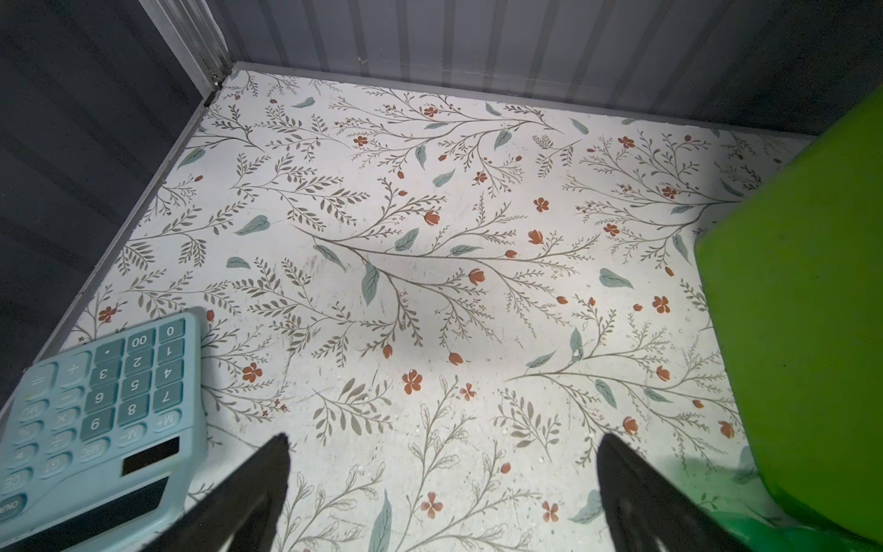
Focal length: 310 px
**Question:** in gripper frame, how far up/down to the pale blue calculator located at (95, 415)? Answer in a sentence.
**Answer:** The up/down offset of the pale blue calculator located at (95, 415) from the tool axis, in gripper coordinates, is 3.4 inches down.

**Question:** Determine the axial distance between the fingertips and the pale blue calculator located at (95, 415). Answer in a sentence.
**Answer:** Along the tool axis, the pale blue calculator located at (95, 415) sits beyond the tool tip by 3.6 inches.

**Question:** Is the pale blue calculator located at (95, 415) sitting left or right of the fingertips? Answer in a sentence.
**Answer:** The lateral correction needed for the pale blue calculator located at (95, 415) is to the left.

